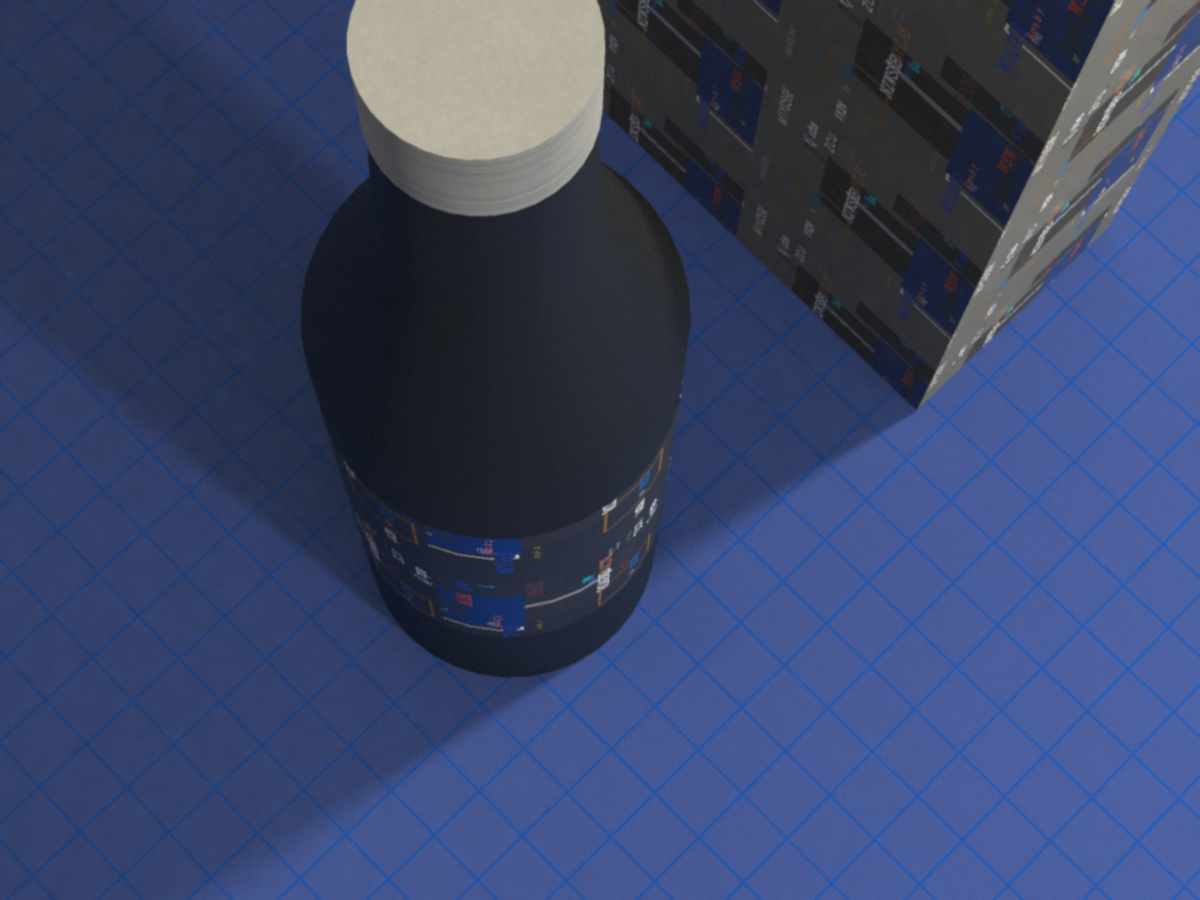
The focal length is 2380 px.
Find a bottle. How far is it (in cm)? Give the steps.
Location: (496, 335)
Edges: (302, 339), (688, 339)
Size in pixels = 688 - 302 = 386 px
Physical size: about 5.8 cm
Distance = focal length * physical size / size in pixels = 2380 * 5.8 / 386 = 35.8 cm
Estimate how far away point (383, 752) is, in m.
0.485
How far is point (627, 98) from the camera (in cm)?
50.7
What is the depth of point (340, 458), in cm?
38.8
